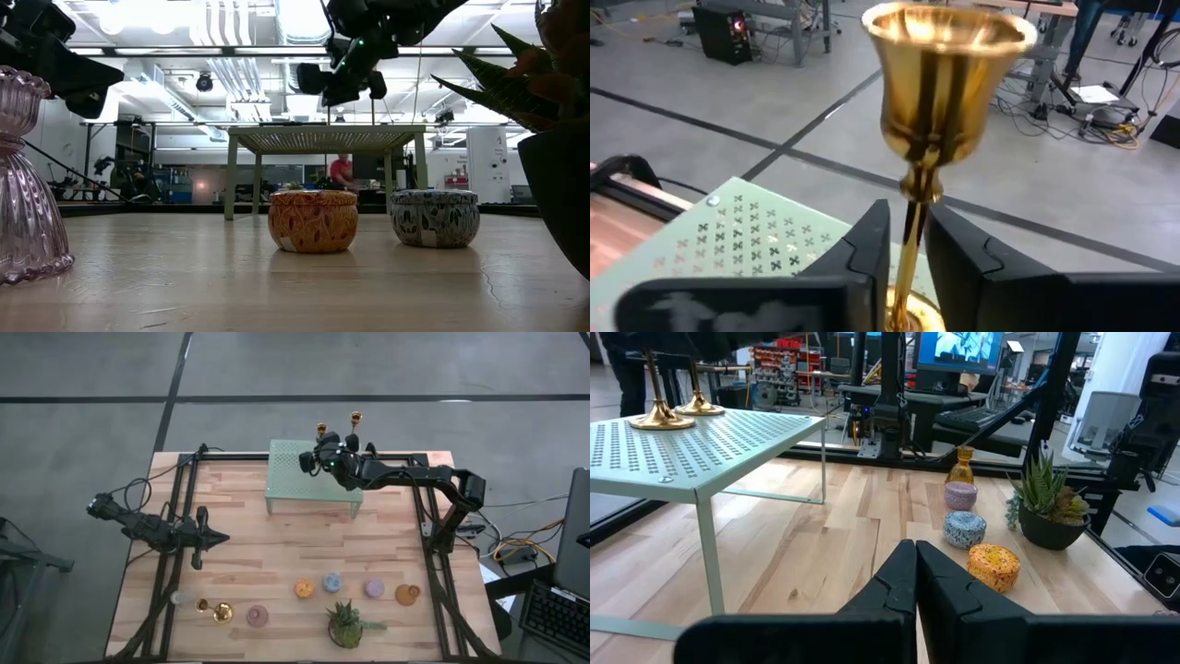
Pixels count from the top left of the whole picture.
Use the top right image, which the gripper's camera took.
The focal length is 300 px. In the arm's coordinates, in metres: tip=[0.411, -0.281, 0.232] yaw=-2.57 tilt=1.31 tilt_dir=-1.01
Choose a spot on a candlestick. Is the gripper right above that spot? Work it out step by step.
Candlestick: pixel (945, 83)
Going straight down, the gripper lands at: (912, 216)
Error right in the picture ≈ 0.002 m
Error up in the picture ≈ -0.018 m, ignoring height (the point only appears above the landing spot because of the viewpoint)
Picture right, in the arm's axes = (cos(yaw), sin(yaw)) = (cos(-2.57), sin(-2.57)) = (-0.841, -0.541)
Picture up, in the arm's axes = (-sin(yaw), cos(yaw)) = (0.541, -0.841)
Move = error right × picture right + error up × picture up = 0.002 × (-0.841, -0.541) + (-0.018) × (0.541, -0.841) = (-0.011, 0.014) m
Goal = tip + move = (0.411, -0.281) + (-0.011, 0.014) = (0.400, -0.267) m
Length of the move = √((-0.011)² + 0.014²) = 0.018 m
Lined up (within 0.02 m)? 0.018 < 0.02, so yes
